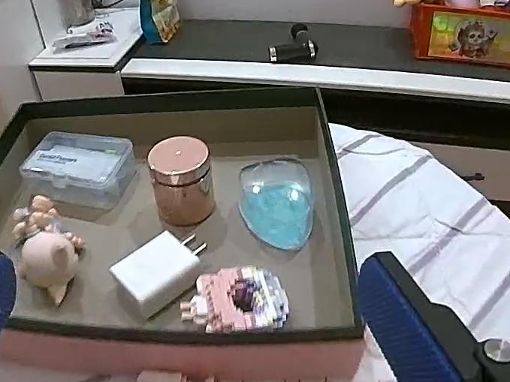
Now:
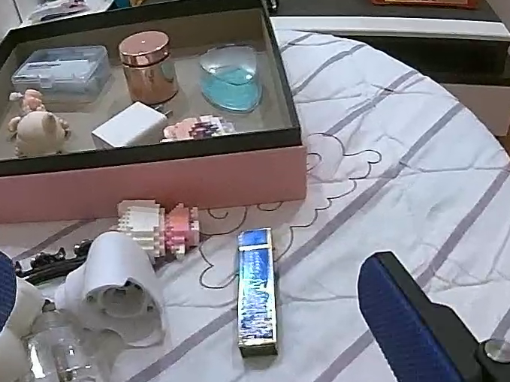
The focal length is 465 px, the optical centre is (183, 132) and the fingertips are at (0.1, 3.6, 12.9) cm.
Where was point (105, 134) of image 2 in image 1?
[126, 276]
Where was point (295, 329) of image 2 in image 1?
out of view
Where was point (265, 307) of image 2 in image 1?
out of view
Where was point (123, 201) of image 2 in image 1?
[144, 372]
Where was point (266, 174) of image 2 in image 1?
[313, 363]
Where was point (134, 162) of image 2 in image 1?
[159, 341]
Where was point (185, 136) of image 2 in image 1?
[223, 303]
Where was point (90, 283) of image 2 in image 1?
out of view
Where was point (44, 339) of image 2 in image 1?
out of view
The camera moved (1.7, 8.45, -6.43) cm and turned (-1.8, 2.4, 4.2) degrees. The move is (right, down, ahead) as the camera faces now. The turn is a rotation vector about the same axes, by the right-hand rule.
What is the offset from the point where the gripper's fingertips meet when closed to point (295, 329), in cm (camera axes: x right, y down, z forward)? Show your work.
In image 1: out of view, so can't triangulate
Depth: about 22.8 cm
Right of the camera: about 6.0 cm
Down from the camera: about 10.5 cm
Offset = (right, down, depth) - fingertips = (6.0, 10.5, 22.8) - (0.1, 3.6, 12.9) = (5.9, 6.9, 9.9) cm
Between the fingers? no
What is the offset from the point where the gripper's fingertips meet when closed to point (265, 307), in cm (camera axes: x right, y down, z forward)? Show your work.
In image 1: out of view, so can't triangulate
Depth: about 23.0 cm
Right of the camera: about 4.3 cm
Down from the camera: about 9.3 cm
Offset = (right, down, depth) - fingertips = (4.3, 9.3, 23.0) - (0.1, 3.6, 12.9) = (4.2, 5.7, 10.1) cm
Between the fingers? no
